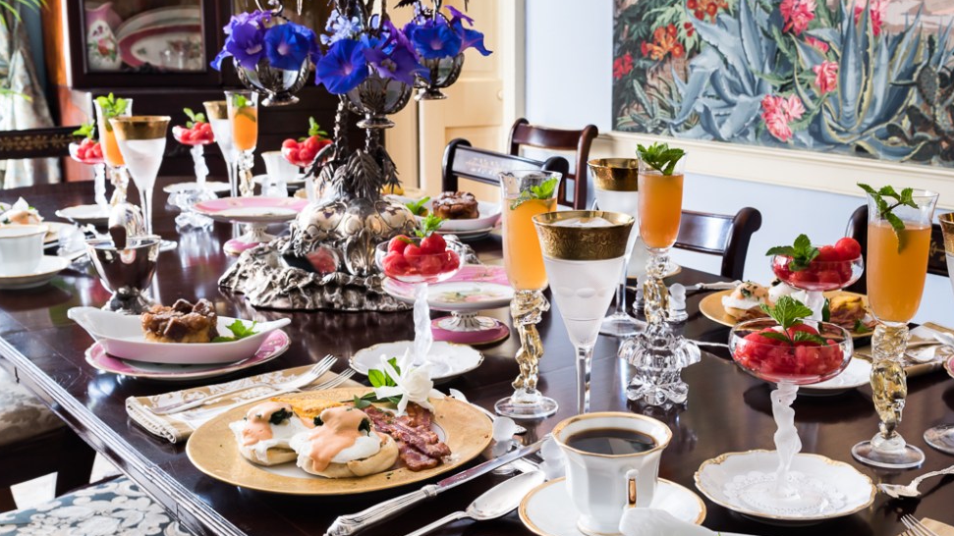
| the gold charger plate at (299,483) max extent | 255 mm |
| distance camera to the gold charger plate at (299,483) | 1172 mm |
